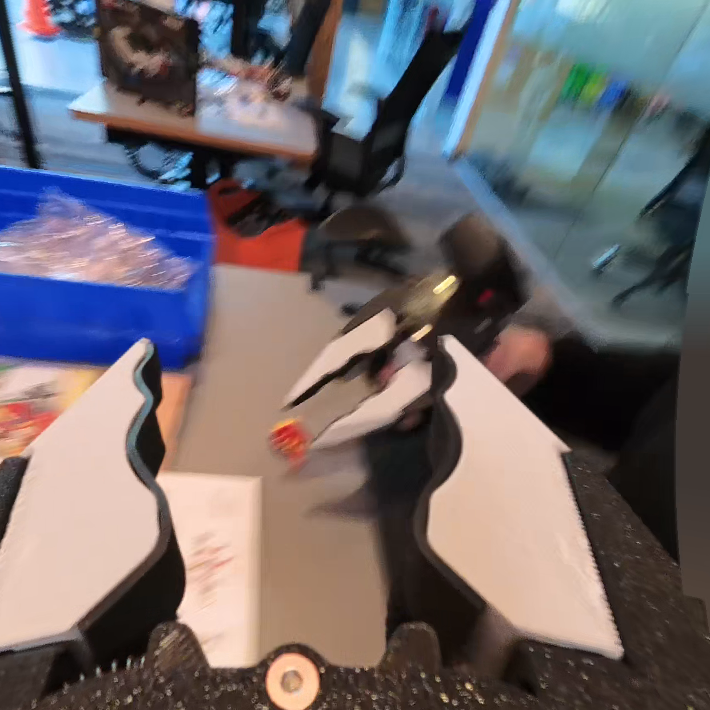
Need the camera-distance difference: pixel (445, 216) minus pixel (259, 561). -> 115.7 inches.
From the camera, how far is pixel (462, 397)? -> 4.2 inches.
What's the z-distance of pixel (610, 245) from the camera? -> 134.5 inches.
Identify whichever of pixel (13, 136) and pixel (413, 319) lies farther from the camera. -> Pixel (13, 136).
